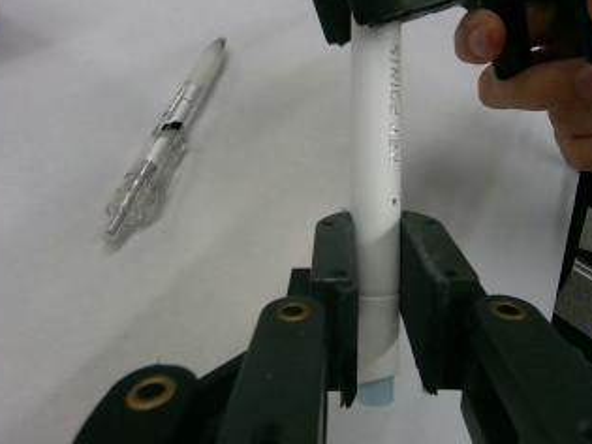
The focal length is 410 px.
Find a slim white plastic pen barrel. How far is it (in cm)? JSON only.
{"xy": [376, 207], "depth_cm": 8.6}
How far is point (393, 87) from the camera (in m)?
0.086
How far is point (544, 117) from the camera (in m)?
0.319
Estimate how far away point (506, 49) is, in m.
0.153
